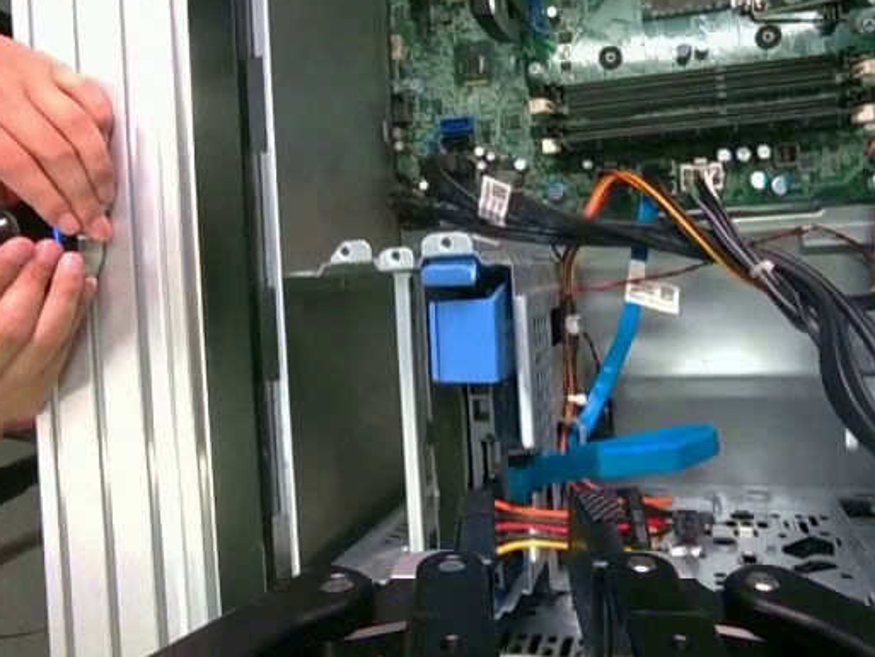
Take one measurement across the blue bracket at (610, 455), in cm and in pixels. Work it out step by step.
Physical size: about 1.1 cm
Opposite edges: (607, 439), (616, 482)
Size in pixels = sqrt((616 - 607)^2 + (482 - 439)^2) = 44 px
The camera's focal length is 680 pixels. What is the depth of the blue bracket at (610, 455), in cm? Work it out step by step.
Distance from the camera = focal length * physical size / size in pixels = 680 * 1.1 / 44 = 17.0 cm
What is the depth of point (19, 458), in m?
0.891
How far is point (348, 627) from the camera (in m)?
0.101
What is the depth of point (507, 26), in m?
0.313
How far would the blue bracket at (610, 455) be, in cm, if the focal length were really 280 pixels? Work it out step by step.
Distance from the camera = focal length * physical size / size in pixels = 280 * 1.1 / 44 = 7.0 cm
